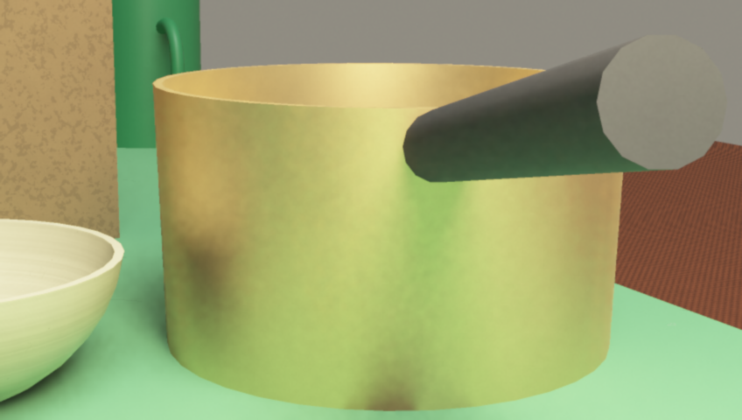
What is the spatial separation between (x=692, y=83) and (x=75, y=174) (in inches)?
17.57

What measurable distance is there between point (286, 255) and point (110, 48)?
10.24 inches

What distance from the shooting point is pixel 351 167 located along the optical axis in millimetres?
361

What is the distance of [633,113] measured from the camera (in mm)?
192

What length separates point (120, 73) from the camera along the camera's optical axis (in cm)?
90.3

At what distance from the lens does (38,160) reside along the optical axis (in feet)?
1.911

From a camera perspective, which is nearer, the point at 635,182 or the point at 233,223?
the point at 233,223

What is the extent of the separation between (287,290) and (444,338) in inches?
2.01

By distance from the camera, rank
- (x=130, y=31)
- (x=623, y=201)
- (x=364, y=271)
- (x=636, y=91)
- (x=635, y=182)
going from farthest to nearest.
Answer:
(x=635, y=182) > (x=623, y=201) > (x=130, y=31) > (x=364, y=271) > (x=636, y=91)

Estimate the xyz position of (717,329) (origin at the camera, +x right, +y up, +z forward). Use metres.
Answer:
(0.133, -0.046, 0.465)

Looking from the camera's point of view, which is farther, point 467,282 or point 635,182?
point 635,182

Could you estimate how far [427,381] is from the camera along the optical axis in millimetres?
375

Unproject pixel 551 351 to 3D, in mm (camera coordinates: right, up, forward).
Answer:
(59, -46, 392)

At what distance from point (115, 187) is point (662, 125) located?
44.9 cm

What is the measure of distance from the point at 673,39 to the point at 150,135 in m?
0.750

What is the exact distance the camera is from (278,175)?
1.208 ft

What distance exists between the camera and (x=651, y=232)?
4.104m

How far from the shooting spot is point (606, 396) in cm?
39.1

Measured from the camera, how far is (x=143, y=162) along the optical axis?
0.848 metres

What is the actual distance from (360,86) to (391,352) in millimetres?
177

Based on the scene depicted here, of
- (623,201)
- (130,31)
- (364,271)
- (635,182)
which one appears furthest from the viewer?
(635,182)

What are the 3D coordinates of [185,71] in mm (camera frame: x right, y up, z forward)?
(-141, 105, 919)

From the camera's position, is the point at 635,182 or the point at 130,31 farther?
the point at 635,182
